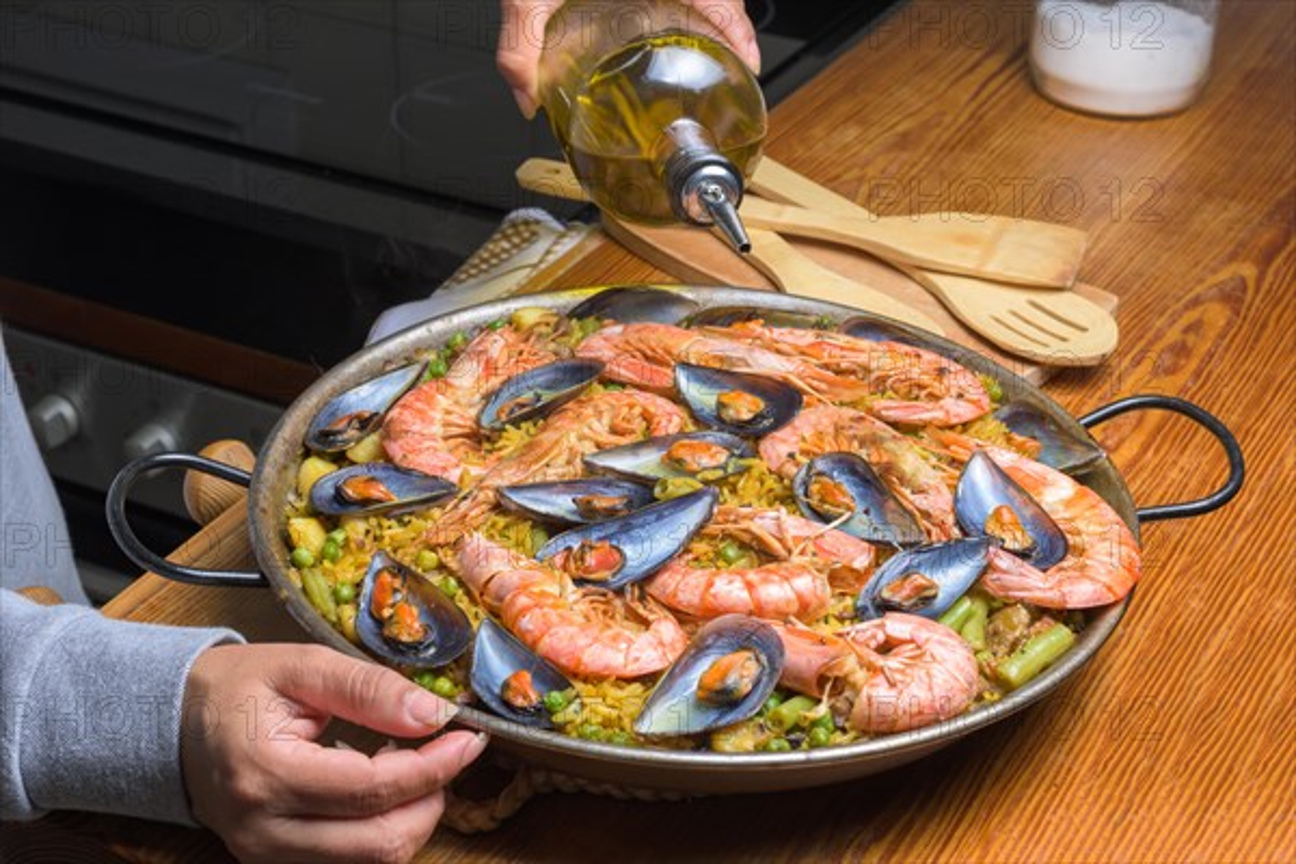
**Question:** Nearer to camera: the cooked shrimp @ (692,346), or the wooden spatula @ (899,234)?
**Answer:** the cooked shrimp

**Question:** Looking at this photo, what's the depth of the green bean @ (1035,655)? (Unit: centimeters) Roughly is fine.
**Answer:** 94 centimeters

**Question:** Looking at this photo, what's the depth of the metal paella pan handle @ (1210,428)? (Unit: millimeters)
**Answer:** 1043 millimeters

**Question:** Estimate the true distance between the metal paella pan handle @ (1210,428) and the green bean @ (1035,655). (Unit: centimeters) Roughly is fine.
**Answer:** 16 centimeters

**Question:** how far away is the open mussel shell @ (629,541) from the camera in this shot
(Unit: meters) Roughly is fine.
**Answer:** 0.96 meters

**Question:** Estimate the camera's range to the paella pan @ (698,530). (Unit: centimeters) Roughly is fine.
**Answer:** 98 centimeters

